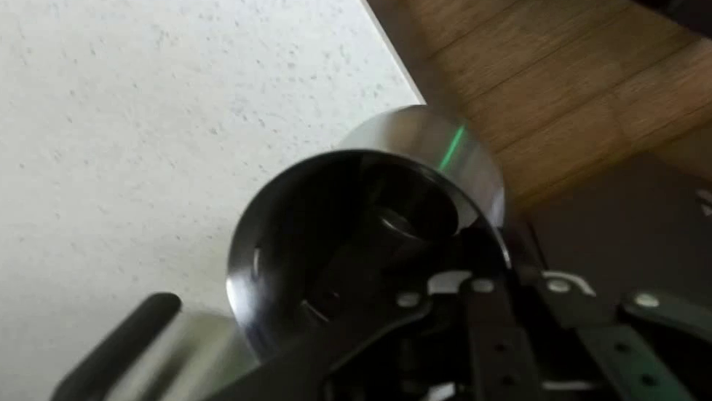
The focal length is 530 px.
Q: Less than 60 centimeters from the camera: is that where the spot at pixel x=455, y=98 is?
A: no
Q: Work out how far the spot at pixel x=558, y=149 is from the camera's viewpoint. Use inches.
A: 48.2 inches
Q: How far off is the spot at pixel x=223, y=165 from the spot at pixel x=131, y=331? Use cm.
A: 13.5 centimeters
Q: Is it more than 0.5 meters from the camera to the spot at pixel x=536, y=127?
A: yes
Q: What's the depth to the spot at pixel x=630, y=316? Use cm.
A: 11.3 centimeters
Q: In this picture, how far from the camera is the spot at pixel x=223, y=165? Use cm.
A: 41.2 centimeters
